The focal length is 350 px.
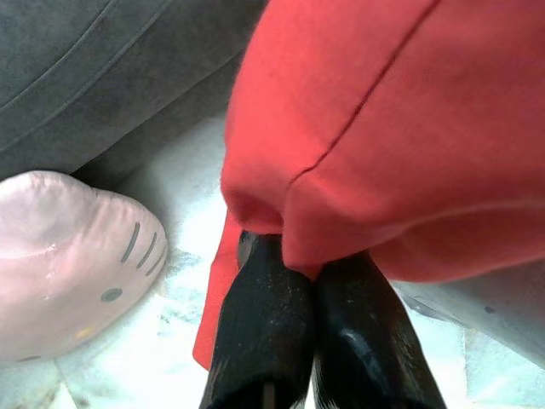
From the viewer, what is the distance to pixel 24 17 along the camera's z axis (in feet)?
1.164

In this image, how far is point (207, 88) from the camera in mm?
525

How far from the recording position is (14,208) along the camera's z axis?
0.453m

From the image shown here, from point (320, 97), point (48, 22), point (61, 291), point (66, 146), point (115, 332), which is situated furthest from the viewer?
point (115, 332)

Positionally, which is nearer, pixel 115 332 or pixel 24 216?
pixel 24 216

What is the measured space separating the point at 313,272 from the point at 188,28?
427mm

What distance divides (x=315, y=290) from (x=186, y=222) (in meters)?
0.709

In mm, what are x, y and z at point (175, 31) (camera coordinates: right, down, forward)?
(-118, -200, 409)

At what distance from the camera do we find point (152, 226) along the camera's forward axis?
619mm

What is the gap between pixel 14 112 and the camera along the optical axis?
1.270 feet

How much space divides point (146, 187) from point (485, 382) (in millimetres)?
764

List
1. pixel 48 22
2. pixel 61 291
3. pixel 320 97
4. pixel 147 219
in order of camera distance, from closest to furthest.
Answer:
1. pixel 320 97
2. pixel 48 22
3. pixel 61 291
4. pixel 147 219

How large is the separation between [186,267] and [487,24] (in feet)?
2.409

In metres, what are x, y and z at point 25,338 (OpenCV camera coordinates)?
(-0.397, 0.218, 0.548)

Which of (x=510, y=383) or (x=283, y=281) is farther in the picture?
(x=510, y=383)

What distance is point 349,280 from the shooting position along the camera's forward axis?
61 mm

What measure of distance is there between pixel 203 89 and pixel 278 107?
499mm

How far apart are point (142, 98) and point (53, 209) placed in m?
0.195

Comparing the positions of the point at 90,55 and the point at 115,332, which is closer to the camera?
the point at 90,55

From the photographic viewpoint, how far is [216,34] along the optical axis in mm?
444

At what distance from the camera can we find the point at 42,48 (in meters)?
0.366

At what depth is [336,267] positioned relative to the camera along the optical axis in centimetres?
6.4

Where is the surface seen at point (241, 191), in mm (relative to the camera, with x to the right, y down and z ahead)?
(-7, -2, 69)
